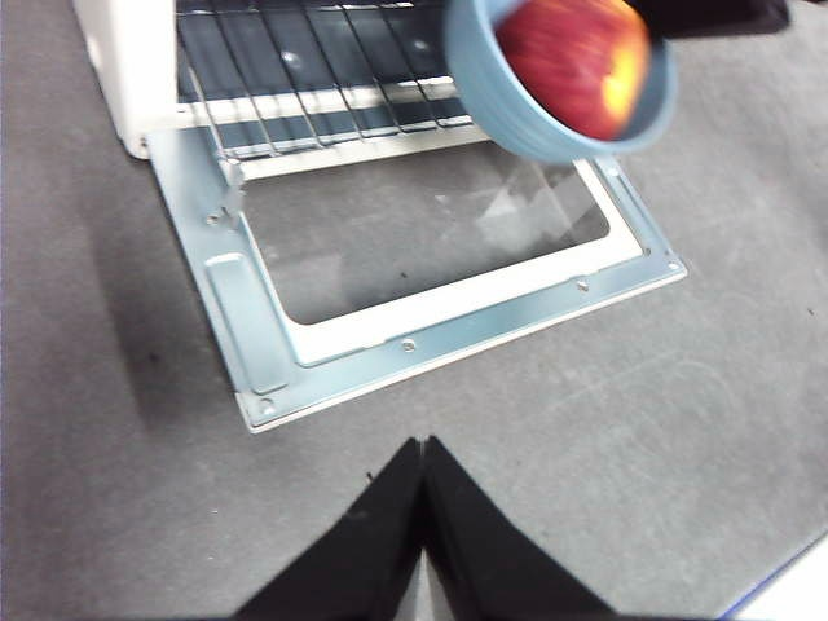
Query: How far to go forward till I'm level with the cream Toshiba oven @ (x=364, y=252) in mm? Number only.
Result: 251
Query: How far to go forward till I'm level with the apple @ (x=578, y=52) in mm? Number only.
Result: 217
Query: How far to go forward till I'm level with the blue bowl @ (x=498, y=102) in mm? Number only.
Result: 207
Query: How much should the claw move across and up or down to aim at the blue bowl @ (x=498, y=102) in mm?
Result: right: 36, up: 66
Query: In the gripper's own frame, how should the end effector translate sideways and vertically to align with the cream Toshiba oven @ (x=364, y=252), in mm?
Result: left: 38, down: 23
